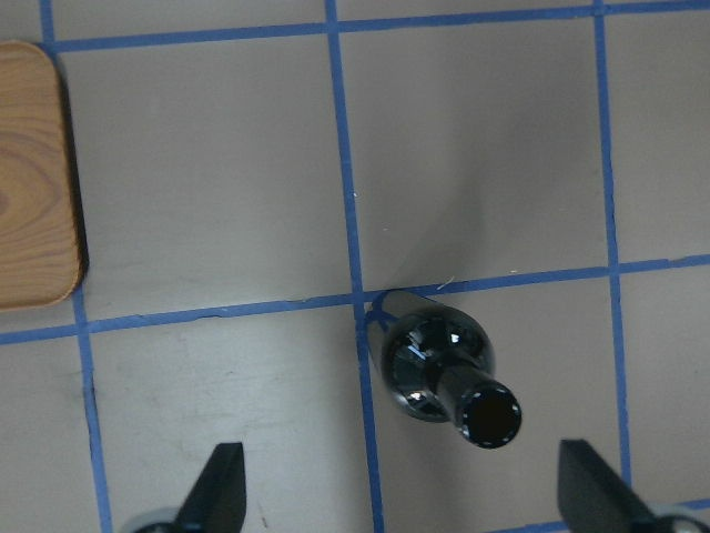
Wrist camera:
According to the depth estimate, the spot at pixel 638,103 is 0.476 m from the camera.
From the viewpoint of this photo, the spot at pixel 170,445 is 0.457 m away.
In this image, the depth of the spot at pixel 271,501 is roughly 0.466 m.
